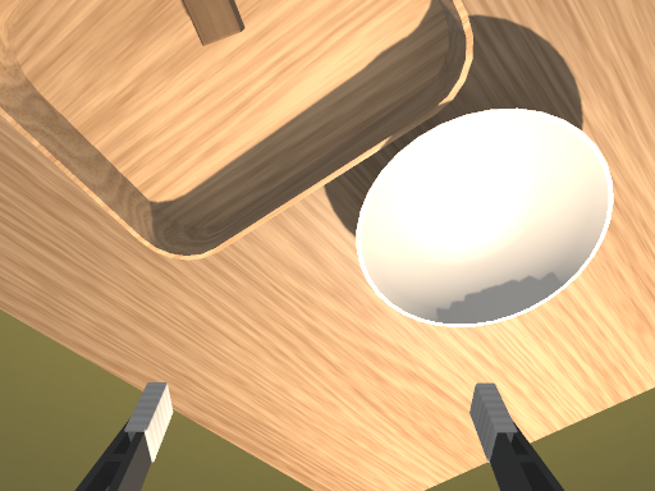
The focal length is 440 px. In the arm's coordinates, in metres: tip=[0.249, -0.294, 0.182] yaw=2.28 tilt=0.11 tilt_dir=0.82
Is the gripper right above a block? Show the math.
Block: at (214, 19)
Where the gripper would land: (320, 157)
Gap right in the image ≈ -0.060 m
Gap up in the image ≈ 0.090 m
Image right, in the arm's axes = (cos(yaw), sin(yaw)) = (cos(2.28), sin(2.28)) = (-0.651, 0.759)
Image up, in the arm's axes = (-sin(yaw), cos(yaw)) = (-0.759, -0.651)
Move = gap right × image right + gap up × image up = -0.060 × (-0.651, 0.759) + 0.090 × (-0.759, -0.651) = (-0.029, -0.104) m
Goal = tip + move = (0.249, -0.294) + (-0.029, -0.104) = (0.220, -0.398) m
Length of the move = √((-0.029)² + (-0.104)²) = 0.108 m
Lined up (within 0.02 m)? 0.108 ≥ 0.02, so no
